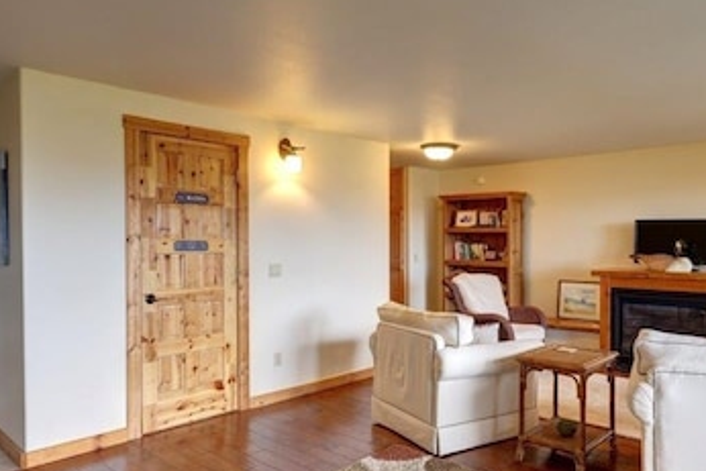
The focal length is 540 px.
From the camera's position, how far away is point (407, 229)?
7531 mm

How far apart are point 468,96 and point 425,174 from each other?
392 cm

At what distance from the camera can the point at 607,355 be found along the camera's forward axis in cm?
335

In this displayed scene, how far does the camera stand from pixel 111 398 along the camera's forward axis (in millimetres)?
3917

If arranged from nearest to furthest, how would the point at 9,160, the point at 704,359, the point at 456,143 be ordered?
the point at 704,359
the point at 9,160
the point at 456,143

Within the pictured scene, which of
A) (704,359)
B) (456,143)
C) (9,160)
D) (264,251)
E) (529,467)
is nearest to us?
(704,359)

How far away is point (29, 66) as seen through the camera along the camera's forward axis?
11.6 feet

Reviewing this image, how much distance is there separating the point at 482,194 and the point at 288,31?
186 inches

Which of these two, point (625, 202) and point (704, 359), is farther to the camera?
point (625, 202)

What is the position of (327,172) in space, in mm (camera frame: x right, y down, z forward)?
(-215, -597, 5260)

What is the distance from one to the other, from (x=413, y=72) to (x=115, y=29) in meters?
1.65

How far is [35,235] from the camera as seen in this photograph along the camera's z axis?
3619 millimetres

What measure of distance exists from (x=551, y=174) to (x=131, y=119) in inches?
193

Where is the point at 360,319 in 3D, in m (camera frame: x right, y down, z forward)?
(0.10, 0.86, 5.54)

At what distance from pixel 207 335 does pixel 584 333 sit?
14.7 feet

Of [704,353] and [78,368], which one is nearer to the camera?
[704,353]

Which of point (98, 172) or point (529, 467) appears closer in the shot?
point (529, 467)

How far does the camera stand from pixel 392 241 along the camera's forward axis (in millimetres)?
7573

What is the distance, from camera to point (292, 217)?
16.4 feet

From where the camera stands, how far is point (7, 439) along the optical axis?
3842mm

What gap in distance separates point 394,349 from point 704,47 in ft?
8.83

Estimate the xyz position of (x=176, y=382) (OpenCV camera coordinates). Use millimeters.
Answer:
(-1316, 1123, 4266)

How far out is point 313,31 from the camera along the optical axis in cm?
280
